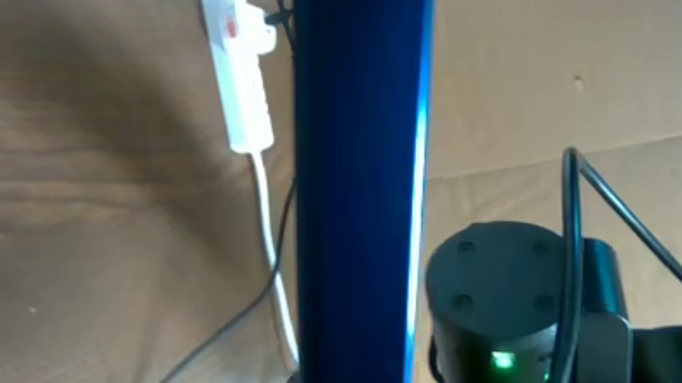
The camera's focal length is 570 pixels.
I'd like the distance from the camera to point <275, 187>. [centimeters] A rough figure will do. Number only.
69

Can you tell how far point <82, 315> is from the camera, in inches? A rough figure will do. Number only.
16

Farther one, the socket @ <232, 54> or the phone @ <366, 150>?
socket

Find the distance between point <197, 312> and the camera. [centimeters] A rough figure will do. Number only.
52

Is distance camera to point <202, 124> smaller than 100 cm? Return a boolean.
true

